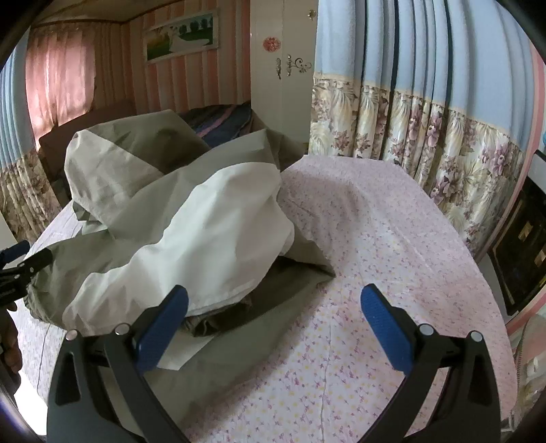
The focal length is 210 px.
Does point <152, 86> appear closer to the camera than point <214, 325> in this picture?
No.
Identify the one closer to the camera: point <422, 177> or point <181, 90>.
Point <422, 177>.
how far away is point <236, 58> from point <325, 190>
121.5 inches.
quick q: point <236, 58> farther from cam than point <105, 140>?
Yes.
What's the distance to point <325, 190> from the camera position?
16.0 inches.
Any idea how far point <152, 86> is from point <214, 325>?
151.2 inches.
